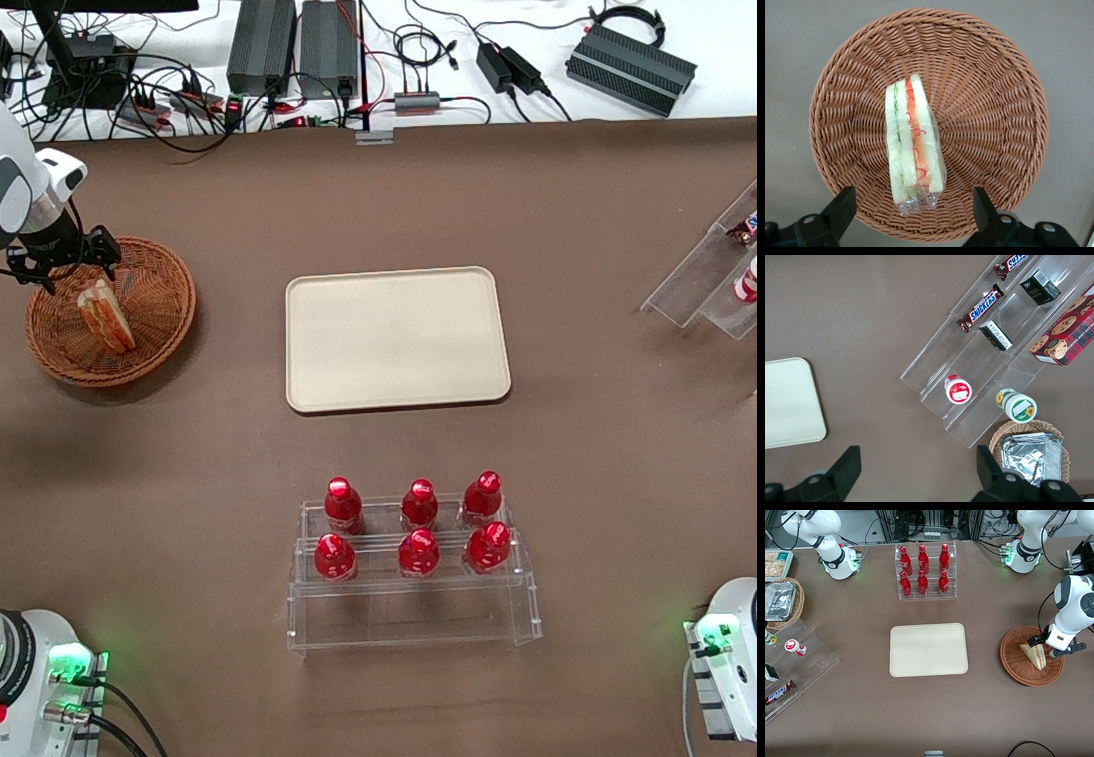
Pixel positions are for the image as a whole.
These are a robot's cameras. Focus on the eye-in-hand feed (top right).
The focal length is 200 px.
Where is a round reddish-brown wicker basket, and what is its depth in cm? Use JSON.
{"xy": [991, 113], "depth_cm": 27.7}
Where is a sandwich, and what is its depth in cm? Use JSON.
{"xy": [913, 144], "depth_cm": 19.8}
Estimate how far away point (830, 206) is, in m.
0.119
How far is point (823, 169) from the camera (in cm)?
25.8
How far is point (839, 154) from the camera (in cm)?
27.2
